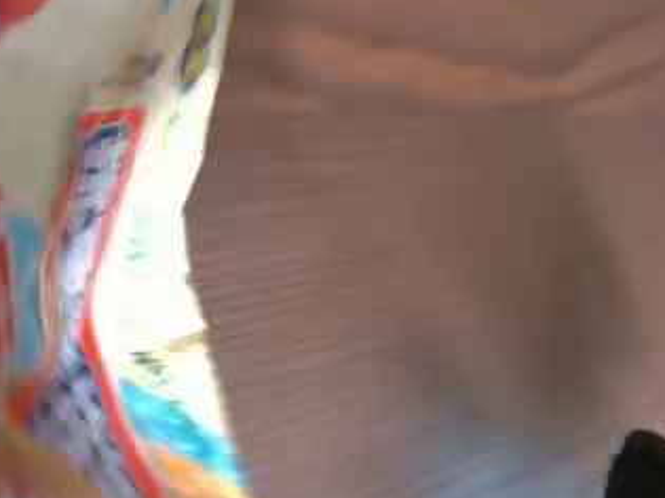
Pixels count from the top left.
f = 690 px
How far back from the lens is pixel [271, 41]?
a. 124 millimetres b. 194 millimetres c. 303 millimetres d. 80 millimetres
b. 194 millimetres
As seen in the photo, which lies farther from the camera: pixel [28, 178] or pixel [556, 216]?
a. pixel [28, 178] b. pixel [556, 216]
b. pixel [556, 216]
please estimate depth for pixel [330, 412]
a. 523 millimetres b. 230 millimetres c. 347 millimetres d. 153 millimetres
b. 230 millimetres
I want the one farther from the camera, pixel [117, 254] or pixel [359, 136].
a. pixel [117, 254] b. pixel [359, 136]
b. pixel [359, 136]
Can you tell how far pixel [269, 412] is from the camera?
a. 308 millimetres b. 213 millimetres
b. 213 millimetres
